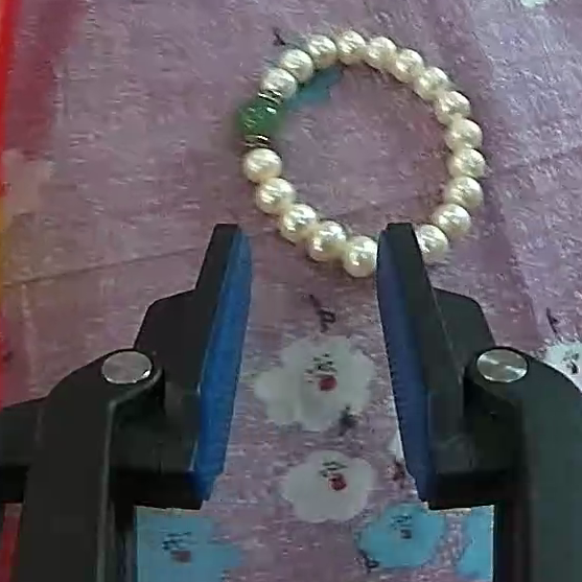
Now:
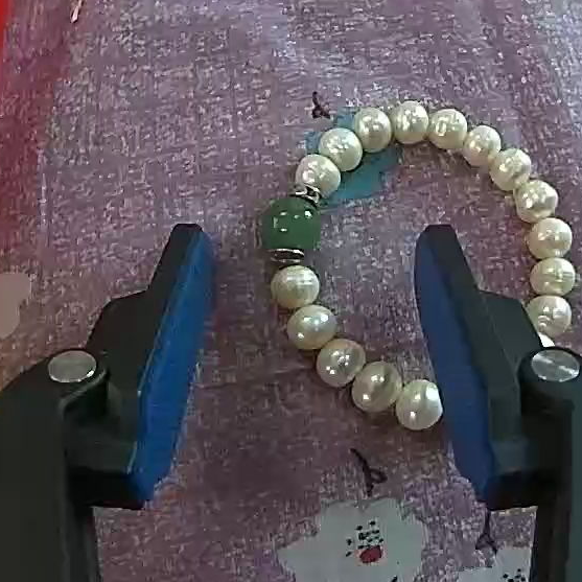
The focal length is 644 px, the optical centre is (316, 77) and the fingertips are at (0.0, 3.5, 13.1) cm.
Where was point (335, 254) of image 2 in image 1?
[292, 145]
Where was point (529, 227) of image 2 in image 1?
[446, 127]
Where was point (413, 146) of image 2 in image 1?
[353, 67]
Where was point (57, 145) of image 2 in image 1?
[72, 64]
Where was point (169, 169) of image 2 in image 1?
[161, 84]
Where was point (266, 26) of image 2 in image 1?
out of view
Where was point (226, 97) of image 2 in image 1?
[206, 30]
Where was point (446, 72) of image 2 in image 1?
[380, 13]
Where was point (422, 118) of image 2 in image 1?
[361, 45]
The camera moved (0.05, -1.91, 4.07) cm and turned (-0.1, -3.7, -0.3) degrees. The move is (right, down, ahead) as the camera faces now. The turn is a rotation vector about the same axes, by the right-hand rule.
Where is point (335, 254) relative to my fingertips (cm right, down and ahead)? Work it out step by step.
Match in image 1: (292, 145)
Lens distortion: small
Corrected for the turn = (292, 145) rotated by (0.1, 3.7, 0.3) degrees = (333, 144)
Parallax in y = 144 - 254 = -110 px
Pixels from centre = 144 - 77 = 67 px
Depth = (focal length * move down - pixels from centre * move ahead) / parallax = (644 * (-1.91) - 67 * 4.07) / (-110) = (-1230.04 - 272.69) / (-110) = -1502.73 / (-110) = 13.7 cm
Right of the camera = (x - centre x) * depth / focal length = (335 - 316) * 13.7 / 644 = 0.4 cm
Down from the camera = (y - centre y) * depth / focal length = (254 - 77) * 13.7 / 644 = 3.8 cm
From the fingertips = (right, down, depth) - fingertips = (0.4, 3.8, 13.7) - (0.0, 3.5, 13.1) = (0.4, 0.3, 0.6) cm
Would closing now pinch that exact spot? yes
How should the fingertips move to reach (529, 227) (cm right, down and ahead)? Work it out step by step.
Match in image 1: (446, 127)
Lens distortion: significant, but it mostly cancels in the depth
Corrected for the turn = (446, 127) rotated by (0.1, 3.7, 0.3) degrees = (490, 127)
Parallax in y = 127 - 227 = -100 px
Pixels from centre = 127 - 77 = 50 px
Depth = (focal length * move down - pixels from centre * move ahead) / parallax = (644 * (-1.91) - 50 * 4.07) / (-100) = (-1230.04 - 203.5) / (-100) = -1433.54 / (-100) = 14.3 cm
Right of the camera ≈ 5.0 cm
Down from the camera ≈ 3.5 cm
From the fingertips = (right, down, depth) - fingertips = (5.0, 3.5, 14.3) - (0.0, 3.5, 13.1) = (5.0, 0.0, 1.2) cm
Would closing now pinch that exact spot? no
